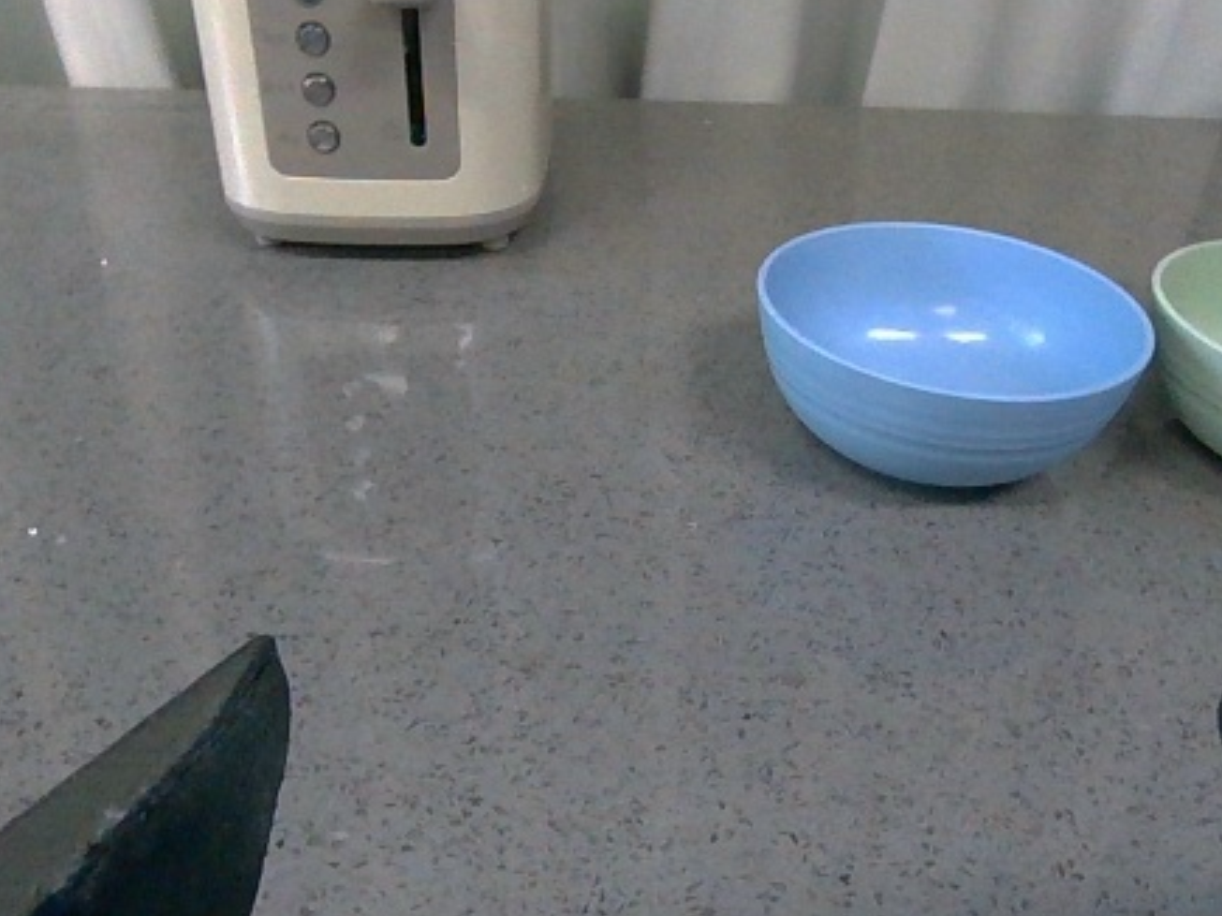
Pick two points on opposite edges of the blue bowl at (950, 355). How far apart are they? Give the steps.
Real size: about 12.6 cm
Edge pixels: (768, 354), (1150, 354)
Apparent size = 1150 - 768 = 382 px
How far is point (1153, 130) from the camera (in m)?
0.762
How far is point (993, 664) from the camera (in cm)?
31.3
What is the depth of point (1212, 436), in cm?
38.9
